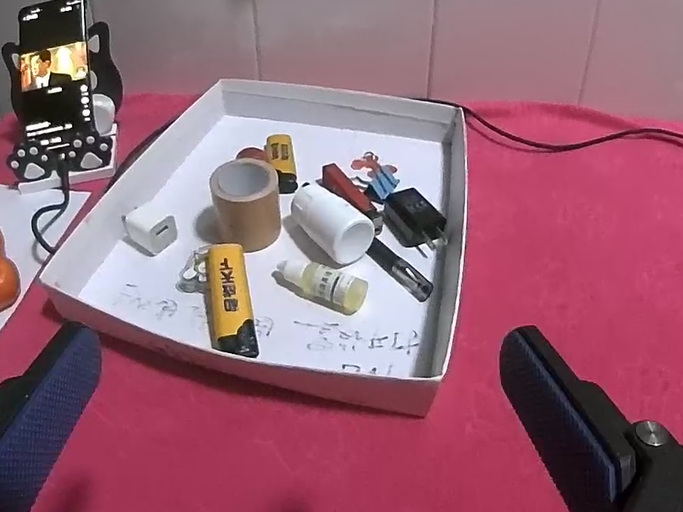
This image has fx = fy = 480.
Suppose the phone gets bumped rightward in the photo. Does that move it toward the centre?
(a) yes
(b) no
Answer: a
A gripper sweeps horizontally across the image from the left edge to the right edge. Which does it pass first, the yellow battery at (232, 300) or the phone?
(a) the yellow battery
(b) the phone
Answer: b
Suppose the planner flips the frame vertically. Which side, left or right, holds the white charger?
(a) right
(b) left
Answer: b
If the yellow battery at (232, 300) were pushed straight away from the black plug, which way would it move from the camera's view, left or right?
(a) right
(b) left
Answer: b
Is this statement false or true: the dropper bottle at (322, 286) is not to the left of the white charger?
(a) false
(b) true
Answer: b
